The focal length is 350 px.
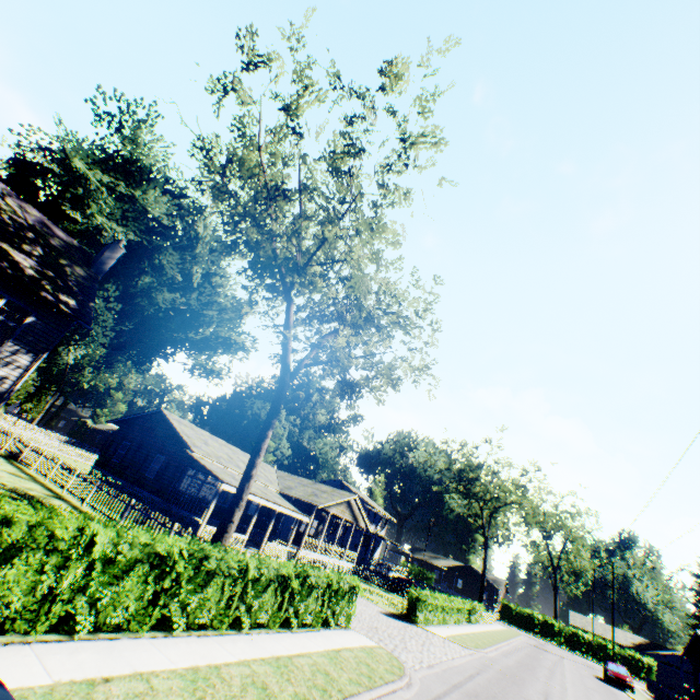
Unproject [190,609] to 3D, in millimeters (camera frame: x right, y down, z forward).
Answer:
(-3744, 6111, 8234)

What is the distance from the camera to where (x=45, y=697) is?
15.2ft

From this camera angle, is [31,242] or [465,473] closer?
[31,242]

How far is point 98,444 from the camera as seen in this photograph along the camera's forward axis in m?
66.7

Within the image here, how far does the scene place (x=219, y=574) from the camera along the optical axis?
8.91 m

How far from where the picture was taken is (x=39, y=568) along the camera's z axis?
589 cm

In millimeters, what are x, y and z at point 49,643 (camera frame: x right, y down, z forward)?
(-4956, 4848, 5777)

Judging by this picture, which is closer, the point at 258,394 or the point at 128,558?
the point at 128,558

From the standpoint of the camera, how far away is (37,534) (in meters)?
5.70

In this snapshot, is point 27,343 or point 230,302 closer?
point 27,343

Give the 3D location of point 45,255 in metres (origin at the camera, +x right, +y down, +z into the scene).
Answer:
(-13.29, -4.13, 15.27)

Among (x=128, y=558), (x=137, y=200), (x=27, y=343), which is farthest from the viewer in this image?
(x=137, y=200)

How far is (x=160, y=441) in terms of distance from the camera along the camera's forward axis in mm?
26547

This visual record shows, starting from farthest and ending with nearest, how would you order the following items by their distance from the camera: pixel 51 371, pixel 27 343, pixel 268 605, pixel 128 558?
pixel 51 371 > pixel 27 343 > pixel 268 605 > pixel 128 558

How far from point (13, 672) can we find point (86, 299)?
14.7m

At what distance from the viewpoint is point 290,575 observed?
1094 cm

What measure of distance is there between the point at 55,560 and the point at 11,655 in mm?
1247

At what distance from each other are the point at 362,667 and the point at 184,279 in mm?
52112

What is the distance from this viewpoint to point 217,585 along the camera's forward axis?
8.83 m

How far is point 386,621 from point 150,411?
2265cm

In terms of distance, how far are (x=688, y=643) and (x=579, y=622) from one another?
1583 inches

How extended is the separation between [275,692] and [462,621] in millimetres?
31577

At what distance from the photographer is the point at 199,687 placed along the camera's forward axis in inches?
245
